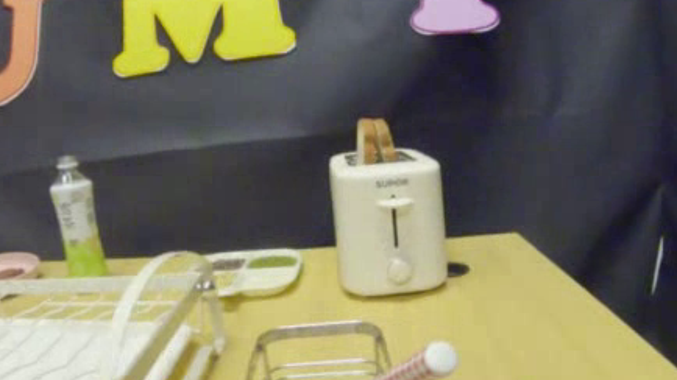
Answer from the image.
<question>How wide must the gripper open to fit around the cream toaster near column 381, row 192?</question>
<answer>Somewhere near 109 mm.</answer>
<question>So how far away from us is the white dish rack near column 35, row 379 in this picture?</question>
<answer>Depth: 376 mm.</answer>
<question>Distance from the cream toaster near column 381, row 192 to the white dish rack near column 35, row 379?</question>
<answer>Estimated: 394 mm.</answer>
